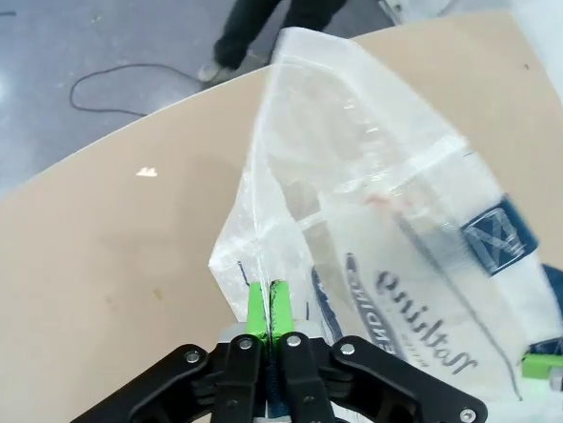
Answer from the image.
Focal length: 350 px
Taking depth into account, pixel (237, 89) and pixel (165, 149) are 115 millimetres apart.
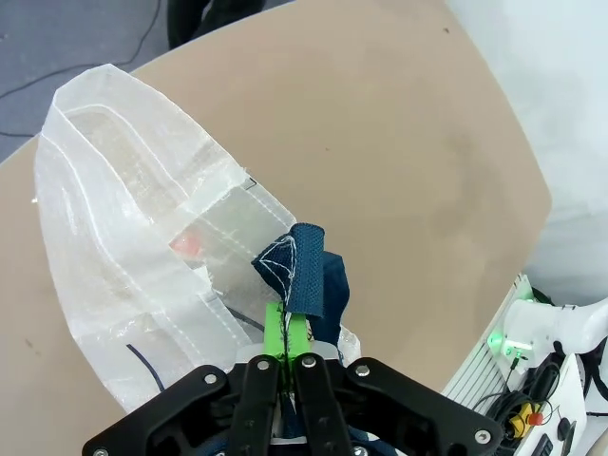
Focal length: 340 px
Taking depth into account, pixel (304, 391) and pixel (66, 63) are 1483 millimetres apart.
